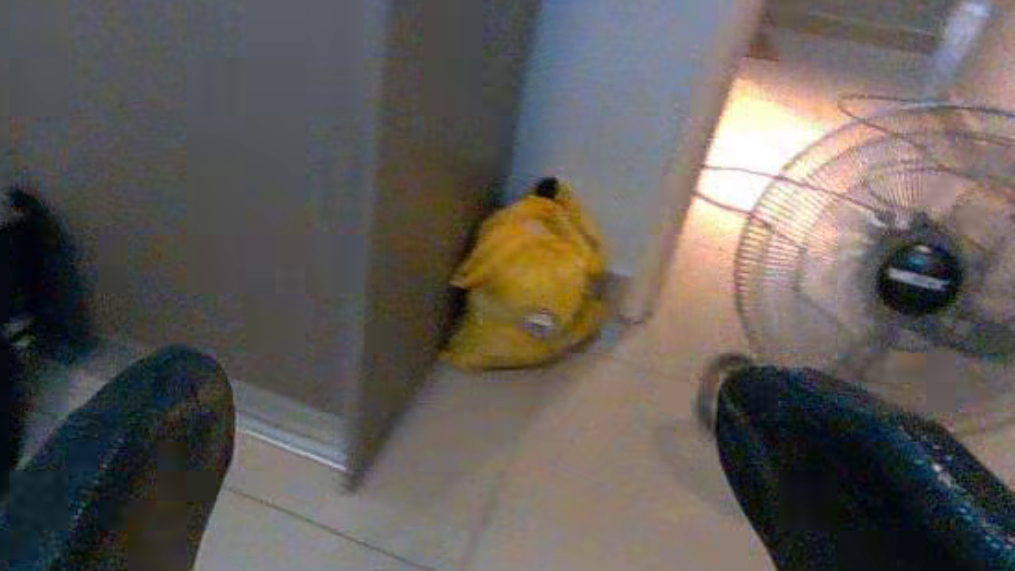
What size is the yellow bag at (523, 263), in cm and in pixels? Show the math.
Physical size ≈ 25.0 cm
Opposite edges: (523, 198), (523, 364)
Apparent size = 364 - 198 = 166 px
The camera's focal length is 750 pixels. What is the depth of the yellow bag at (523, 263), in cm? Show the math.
Distance = focal length * physical size / apparent size = 750 * 25.0 / 166 = 113.0 cm
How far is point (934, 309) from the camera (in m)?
0.918
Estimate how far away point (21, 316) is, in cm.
97.4
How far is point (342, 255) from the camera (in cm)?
86.0
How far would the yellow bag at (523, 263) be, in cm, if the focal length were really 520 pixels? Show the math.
Distance = focal length * physical size / apparent size = 520 * 25.0 / 166 = 78.3 cm
